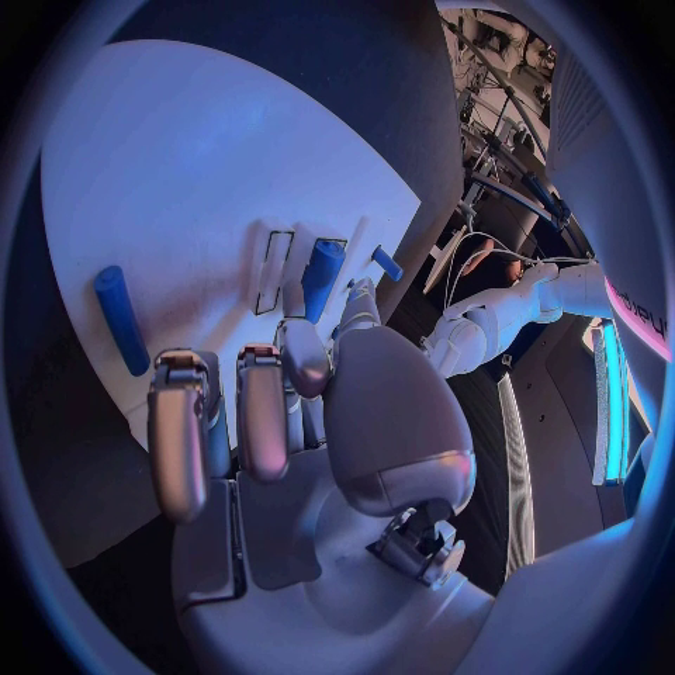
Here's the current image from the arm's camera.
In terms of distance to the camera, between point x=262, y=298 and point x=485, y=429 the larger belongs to point x=485, y=429.
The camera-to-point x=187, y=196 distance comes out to 6.3 cm.
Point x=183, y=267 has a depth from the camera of 8.1 cm.
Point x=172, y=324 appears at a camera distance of 9.2 cm.
